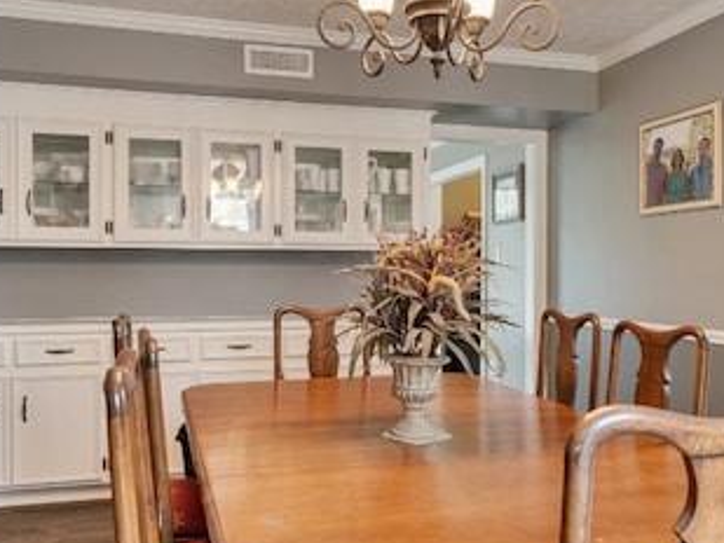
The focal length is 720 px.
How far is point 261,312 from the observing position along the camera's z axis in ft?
13.3

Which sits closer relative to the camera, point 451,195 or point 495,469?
point 495,469

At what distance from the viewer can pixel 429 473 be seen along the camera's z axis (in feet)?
4.72

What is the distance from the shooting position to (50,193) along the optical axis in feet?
11.5

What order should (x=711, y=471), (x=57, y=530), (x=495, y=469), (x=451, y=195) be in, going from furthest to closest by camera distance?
(x=451, y=195) → (x=57, y=530) → (x=495, y=469) → (x=711, y=471)

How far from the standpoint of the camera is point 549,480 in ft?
4.53

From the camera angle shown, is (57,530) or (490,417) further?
(57,530)

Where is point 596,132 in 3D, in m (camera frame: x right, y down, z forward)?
(1.36, -0.81, 4.12)

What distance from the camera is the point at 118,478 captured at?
900 millimetres

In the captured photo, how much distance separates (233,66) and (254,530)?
2839 millimetres

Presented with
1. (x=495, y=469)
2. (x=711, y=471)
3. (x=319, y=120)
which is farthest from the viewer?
(x=319, y=120)

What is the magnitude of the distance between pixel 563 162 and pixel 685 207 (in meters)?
1.17

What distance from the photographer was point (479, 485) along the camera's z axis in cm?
136

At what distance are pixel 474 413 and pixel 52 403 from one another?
7.65ft

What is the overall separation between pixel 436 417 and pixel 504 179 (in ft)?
11.4

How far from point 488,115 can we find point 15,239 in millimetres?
2621

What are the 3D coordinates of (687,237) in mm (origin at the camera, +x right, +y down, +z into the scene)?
(1559, -165, 3419)

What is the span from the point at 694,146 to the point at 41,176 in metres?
3.11

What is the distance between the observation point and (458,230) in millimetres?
1845

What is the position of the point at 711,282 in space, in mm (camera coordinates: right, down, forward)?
(1600, 46, 3275)

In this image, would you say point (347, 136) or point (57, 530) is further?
point (347, 136)

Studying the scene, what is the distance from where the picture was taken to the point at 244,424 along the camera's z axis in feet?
6.26

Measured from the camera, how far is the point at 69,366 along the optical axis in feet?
11.6
